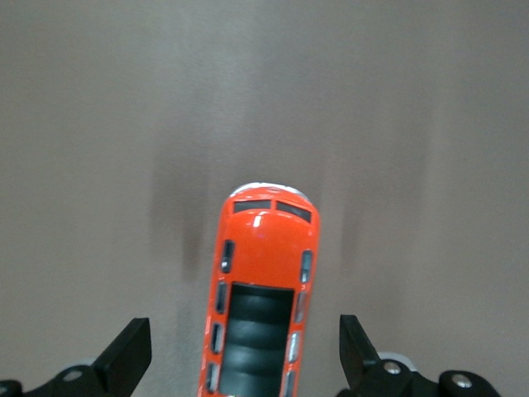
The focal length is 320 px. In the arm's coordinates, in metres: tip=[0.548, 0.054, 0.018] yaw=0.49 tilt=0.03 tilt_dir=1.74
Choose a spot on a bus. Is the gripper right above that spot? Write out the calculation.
Bus: pixel (260, 298)
Going straight down, the gripper lands at: (246, 323)
Gap right in the picture: about 0.008 m
Gap up in the picture: about 0.021 m
Picture right, in the arm's axes = (cos(yaw), sin(yaw)) = (cos(0.49), sin(0.49)) = (0.882, 0.471)
Picture up, in the arm's axes = (-sin(yaw), cos(yaw)) = (-0.471, 0.882)
Move = gap right * picture right + gap up * picture up = 0.008 * (0.882, 0.471) + 0.021 * (-0.471, 0.882) = (-0.003, 0.022) m
Target = tip + move = (0.548, 0.054) + (-0.003, 0.022) = (0.545, 0.076) m
Distance to move = sqrt((-0.003)^2 + 0.022^2) = 0.022 m
Lined up (within 0.02 m)? 0.022 >= 0.02, so no
